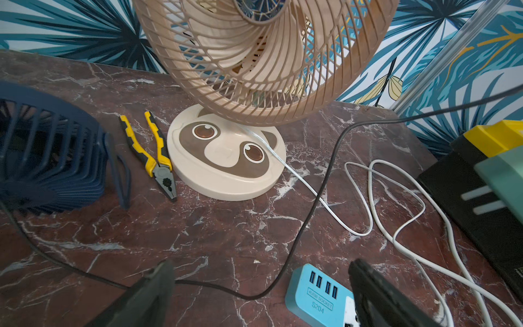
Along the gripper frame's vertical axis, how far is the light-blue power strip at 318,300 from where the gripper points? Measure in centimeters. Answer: The TCP, moving up or down in the gripper's own frame to center on the light-blue power strip at 318,300, needs to go 14.6 cm down.
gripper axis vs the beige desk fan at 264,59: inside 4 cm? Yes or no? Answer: No
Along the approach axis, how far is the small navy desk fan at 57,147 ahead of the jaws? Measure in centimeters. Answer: Depth-wise, along the approach, the small navy desk fan at 57,147 lies in front of the fingers by 8.8 cm.
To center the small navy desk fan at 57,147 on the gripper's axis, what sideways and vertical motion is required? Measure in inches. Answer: The sideways and vertical offset from the gripper's axis to the small navy desk fan at 57,147 is 7.1 in left and 1.1 in up.
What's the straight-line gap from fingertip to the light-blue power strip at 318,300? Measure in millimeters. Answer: Measured at the fingertips, my distance to the light-blue power strip at 318,300 is 173 mm.
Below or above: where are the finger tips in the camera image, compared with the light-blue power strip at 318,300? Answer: In the camera image, the finger tips are above the light-blue power strip at 318,300.
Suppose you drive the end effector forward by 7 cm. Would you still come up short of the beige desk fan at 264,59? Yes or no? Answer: Yes
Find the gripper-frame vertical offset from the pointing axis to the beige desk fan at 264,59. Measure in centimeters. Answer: The gripper's vertical error to the beige desk fan at 264,59, expressed in its own frame, is 9.2 cm up.
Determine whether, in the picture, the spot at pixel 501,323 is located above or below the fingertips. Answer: In the picture, the spot at pixel 501,323 is below the fingertips.
